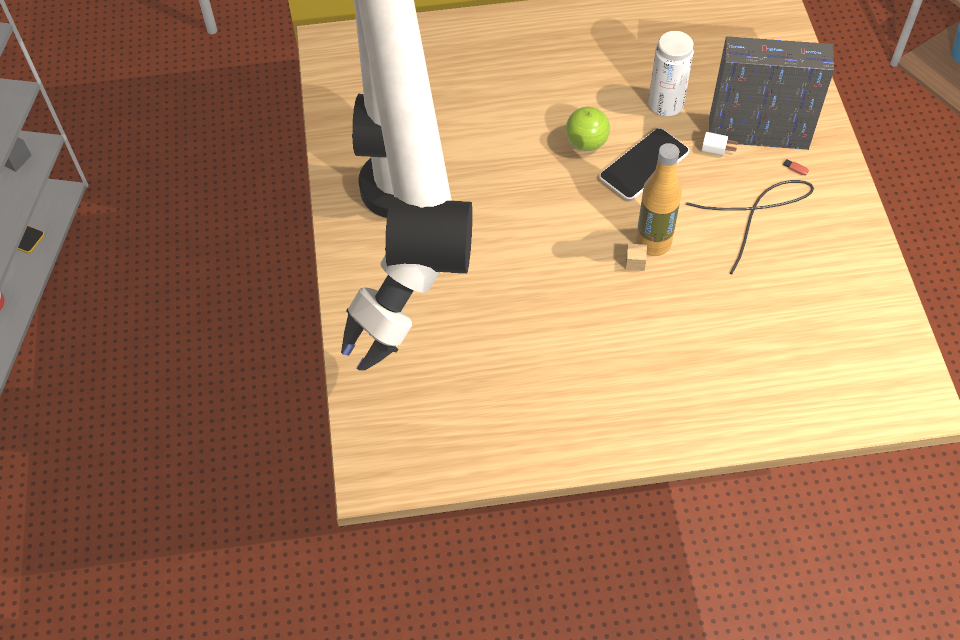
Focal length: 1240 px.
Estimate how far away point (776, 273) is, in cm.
201.0
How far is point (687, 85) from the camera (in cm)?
214.9
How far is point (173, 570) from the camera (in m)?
2.650
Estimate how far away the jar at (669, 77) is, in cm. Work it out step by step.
Real size: about 15.5 cm
Endpoints: (663, 115), (677, 31)
Size in the image = sqrt((677 - 663)^2 + (115 - 31)^2) = 85 px
Distance from the camera = focal length * real size / size in the image = 1240 * 15.5 / 85 = 226.1 cm
